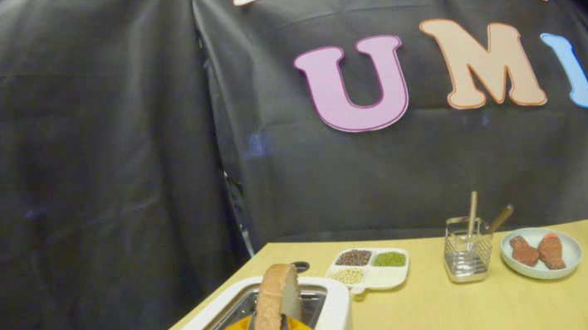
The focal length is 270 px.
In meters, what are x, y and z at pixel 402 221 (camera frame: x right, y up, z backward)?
(0.326, -0.181, -0.752)

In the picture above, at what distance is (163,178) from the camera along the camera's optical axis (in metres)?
0.618

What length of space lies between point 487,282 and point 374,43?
2.477ft

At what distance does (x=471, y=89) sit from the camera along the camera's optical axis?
0.635 meters

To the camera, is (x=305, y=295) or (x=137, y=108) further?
(x=137, y=108)

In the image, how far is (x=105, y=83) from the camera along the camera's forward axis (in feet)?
1.699

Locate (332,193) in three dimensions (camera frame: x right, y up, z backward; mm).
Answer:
(117, -96, -815)

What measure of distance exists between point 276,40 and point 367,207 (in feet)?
2.273

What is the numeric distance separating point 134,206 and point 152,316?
30.3 cm

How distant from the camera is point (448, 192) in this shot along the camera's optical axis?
69.8 centimetres

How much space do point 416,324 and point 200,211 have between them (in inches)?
23.83

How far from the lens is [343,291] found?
0.655ft

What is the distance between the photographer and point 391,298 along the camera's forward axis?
0.390 meters

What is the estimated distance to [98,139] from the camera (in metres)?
0.486

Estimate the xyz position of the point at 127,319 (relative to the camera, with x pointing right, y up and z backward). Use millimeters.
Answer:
(-366, -371, -419)

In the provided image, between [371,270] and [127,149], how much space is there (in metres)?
0.612

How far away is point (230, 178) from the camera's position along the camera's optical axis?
2.820 ft

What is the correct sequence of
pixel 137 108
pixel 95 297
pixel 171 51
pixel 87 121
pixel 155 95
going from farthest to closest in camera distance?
pixel 171 51, pixel 155 95, pixel 137 108, pixel 87 121, pixel 95 297

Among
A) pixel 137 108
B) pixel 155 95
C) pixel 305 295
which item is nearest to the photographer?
pixel 305 295

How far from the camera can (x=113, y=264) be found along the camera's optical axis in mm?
444

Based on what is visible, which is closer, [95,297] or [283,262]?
[95,297]

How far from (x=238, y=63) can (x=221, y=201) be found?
54.5 centimetres
